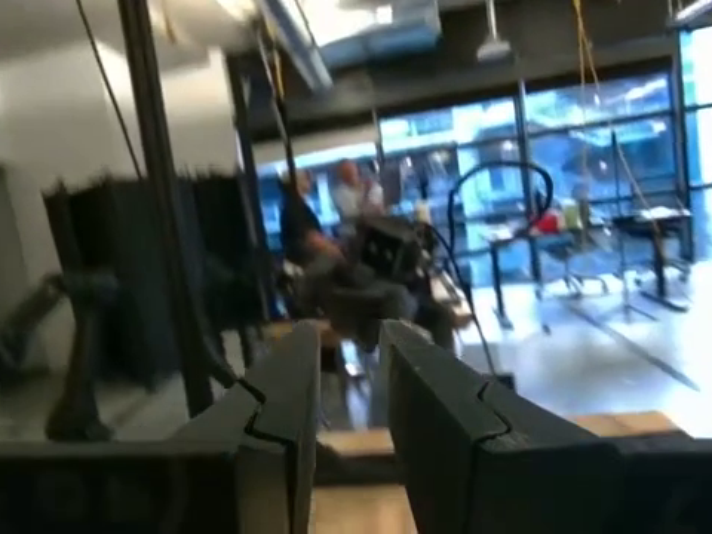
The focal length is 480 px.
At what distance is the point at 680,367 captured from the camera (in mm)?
3088

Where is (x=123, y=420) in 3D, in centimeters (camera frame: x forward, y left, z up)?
(320.1, 159.9, -105.9)

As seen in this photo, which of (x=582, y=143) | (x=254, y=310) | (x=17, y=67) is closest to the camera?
(x=254, y=310)

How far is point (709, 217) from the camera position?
4.48 m

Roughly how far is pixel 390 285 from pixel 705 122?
16.621 ft

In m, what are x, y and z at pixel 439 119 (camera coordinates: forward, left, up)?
(4.441, -0.748, 1.333)

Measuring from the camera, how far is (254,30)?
3.80 metres

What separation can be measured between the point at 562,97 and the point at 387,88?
153.0cm

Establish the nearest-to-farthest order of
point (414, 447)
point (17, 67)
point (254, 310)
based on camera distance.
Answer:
point (414, 447) < point (254, 310) < point (17, 67)

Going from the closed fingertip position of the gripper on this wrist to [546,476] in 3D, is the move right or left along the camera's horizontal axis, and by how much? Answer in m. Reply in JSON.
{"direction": "right", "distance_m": 0.018}

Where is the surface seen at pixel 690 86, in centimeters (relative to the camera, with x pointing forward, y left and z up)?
(432.6, -283.0, 153.1)

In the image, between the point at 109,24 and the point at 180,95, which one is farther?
the point at 180,95

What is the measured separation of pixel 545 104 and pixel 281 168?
2.40m

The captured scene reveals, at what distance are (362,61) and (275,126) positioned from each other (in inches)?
41.35

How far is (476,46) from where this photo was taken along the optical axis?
14.152 feet

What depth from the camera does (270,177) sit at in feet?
12.56

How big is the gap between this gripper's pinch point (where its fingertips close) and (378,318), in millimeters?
326

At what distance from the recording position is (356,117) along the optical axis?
446.4 centimetres

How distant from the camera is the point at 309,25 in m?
3.41

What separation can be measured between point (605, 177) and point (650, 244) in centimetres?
72.0

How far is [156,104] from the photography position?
0.67 meters

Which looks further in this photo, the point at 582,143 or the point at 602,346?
the point at 582,143

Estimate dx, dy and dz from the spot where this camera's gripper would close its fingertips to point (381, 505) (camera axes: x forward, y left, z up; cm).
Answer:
(60.6, -3.6, -33.2)

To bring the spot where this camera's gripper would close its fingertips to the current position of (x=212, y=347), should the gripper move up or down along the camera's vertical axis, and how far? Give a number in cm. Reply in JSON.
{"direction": "down", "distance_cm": 11.2}

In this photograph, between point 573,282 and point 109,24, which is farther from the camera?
point 573,282

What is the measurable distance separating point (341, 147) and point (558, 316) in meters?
2.44

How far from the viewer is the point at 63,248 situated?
354.4 cm
